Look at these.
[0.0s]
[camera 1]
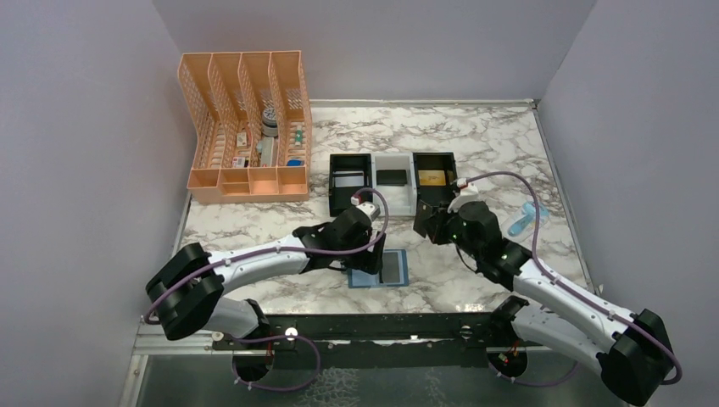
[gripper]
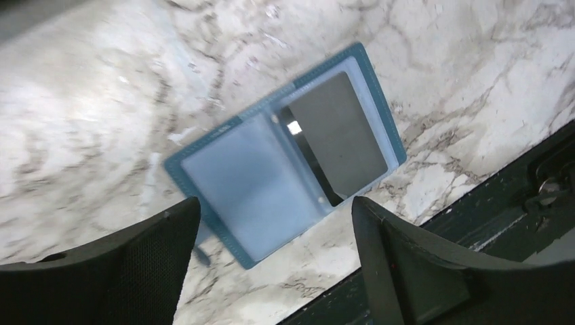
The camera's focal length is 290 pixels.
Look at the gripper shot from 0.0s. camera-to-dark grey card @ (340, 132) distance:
20.9 centimeters
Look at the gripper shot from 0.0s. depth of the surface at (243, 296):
23.3 centimeters
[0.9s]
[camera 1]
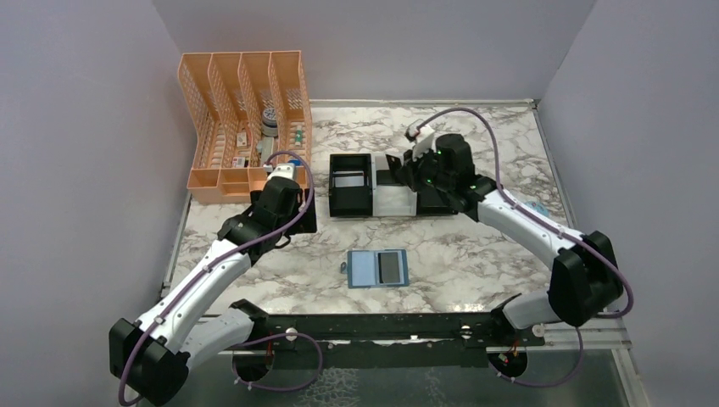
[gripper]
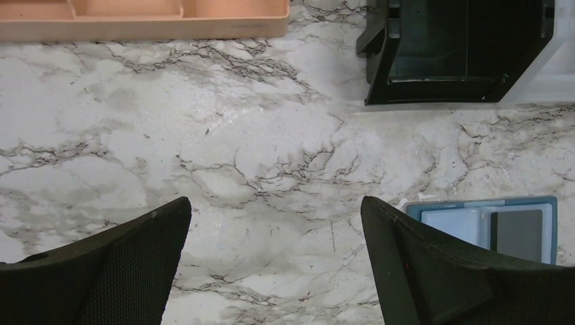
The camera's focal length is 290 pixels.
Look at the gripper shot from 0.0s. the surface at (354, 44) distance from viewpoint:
20.6 centimeters
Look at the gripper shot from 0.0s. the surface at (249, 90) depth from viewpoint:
19.4 centimeters
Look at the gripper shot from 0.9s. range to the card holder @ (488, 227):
28.9 centimeters
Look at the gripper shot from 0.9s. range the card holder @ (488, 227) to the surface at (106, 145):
37.4 centimeters
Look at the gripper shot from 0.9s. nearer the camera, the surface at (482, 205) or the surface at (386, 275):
the surface at (386, 275)
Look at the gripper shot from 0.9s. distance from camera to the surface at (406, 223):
10.3 centimeters
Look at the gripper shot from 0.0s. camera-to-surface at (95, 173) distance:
17.9 centimeters
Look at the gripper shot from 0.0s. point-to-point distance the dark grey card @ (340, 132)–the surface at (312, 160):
2.8 centimeters
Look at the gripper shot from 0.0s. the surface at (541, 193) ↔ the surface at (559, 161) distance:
3.7 centimeters
